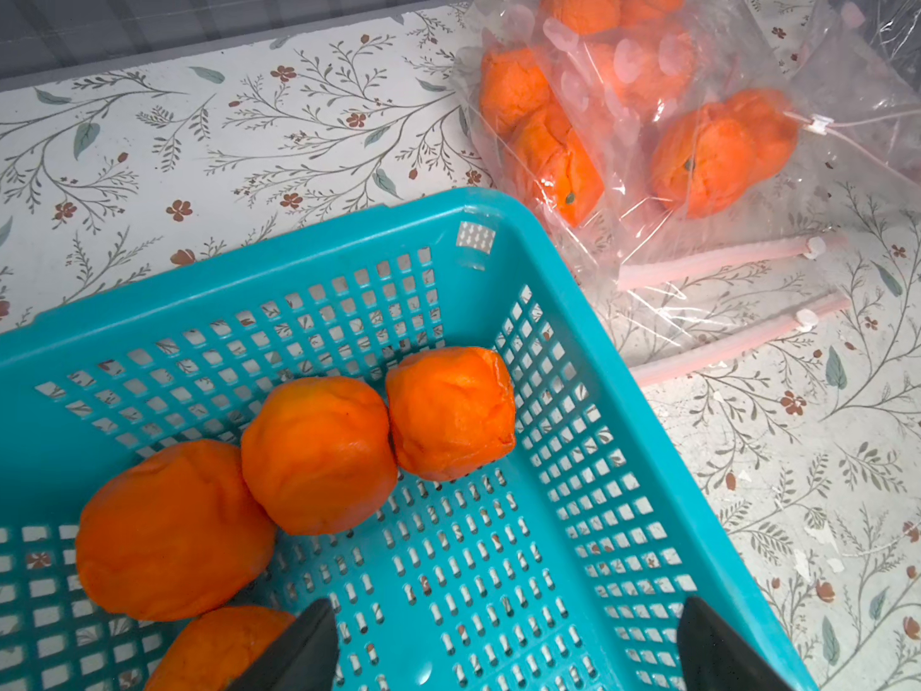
Estimate how far from the lens the teal basket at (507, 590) is. In cm, please. Just the number.
24
Estimate how far from the lens the orange at (175, 537) is. In cm, please. Just the number.
17
Relative to my fingertips, how far to the side is the orange at (175, 537), in cm?
13 left
